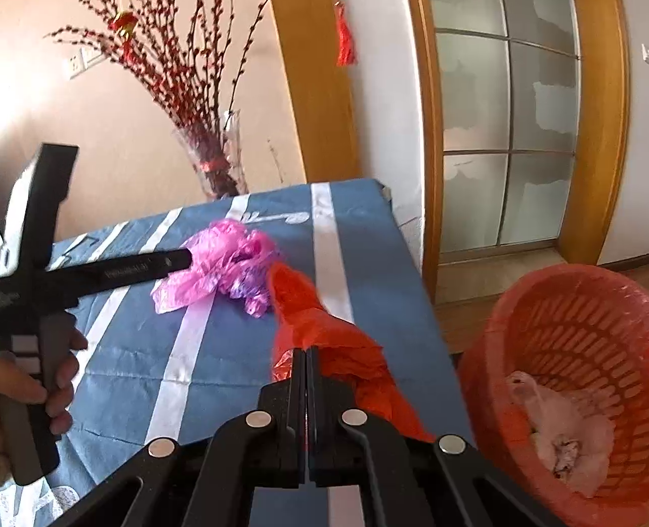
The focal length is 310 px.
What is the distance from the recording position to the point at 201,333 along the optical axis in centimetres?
25.8

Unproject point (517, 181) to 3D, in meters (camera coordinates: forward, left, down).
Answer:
(1.217, -0.901, -0.386)

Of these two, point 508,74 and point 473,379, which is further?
point 508,74

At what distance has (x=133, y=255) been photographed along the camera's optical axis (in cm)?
16.2

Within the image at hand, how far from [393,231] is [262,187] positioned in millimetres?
642

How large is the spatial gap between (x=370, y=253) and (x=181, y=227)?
0.298 meters

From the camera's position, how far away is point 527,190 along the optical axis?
4.070 ft

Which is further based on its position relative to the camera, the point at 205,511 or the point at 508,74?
the point at 508,74

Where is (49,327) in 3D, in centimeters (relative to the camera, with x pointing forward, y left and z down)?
(12.4, 15.7, 3.5)

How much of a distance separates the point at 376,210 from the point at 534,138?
1225mm

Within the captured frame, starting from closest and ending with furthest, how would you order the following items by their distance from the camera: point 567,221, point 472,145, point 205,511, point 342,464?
point 205,511 → point 342,464 → point 472,145 → point 567,221

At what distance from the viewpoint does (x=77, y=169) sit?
79.0 cm

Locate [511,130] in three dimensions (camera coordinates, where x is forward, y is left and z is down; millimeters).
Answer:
(1080, -809, -576)

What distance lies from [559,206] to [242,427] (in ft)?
5.845

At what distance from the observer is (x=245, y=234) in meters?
0.302

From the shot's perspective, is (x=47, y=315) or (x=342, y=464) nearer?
(x=342, y=464)

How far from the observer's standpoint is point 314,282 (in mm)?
298

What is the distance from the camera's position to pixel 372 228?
0.366 meters

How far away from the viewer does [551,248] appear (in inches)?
56.38

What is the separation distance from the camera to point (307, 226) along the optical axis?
0.389 m

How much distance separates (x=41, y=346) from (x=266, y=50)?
2.679 ft

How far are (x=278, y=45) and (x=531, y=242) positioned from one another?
1509 millimetres

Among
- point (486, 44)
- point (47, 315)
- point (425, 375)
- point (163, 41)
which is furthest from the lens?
point (486, 44)
